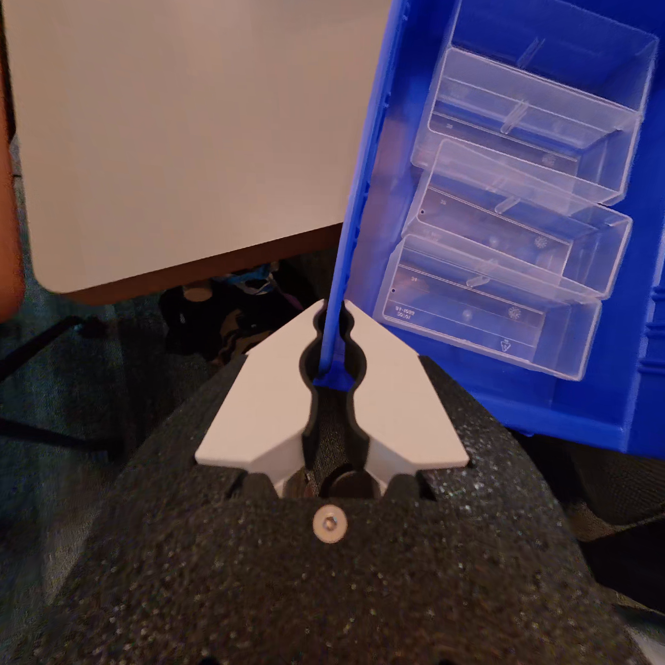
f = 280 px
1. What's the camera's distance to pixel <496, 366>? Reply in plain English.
Seen from the camera, pixel <496, 366> lies at a depth of 0.204 metres.
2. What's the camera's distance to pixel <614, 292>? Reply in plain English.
Seen from the camera, pixel <614, 292> lies at a depth of 0.192 metres.
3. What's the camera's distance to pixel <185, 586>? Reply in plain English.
Seen from the camera, pixel <185, 586> lies at a depth of 0.043 metres.
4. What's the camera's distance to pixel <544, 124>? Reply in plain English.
Seen from the camera, pixel <544, 124> lies at a depth of 0.206 metres.
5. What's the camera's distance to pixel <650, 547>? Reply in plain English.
Seen from the camera, pixel <650, 547> lies at a depth of 0.283 metres.
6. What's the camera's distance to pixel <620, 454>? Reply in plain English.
Seen from the camera, pixel <620, 454> lies at a depth of 0.207 metres.
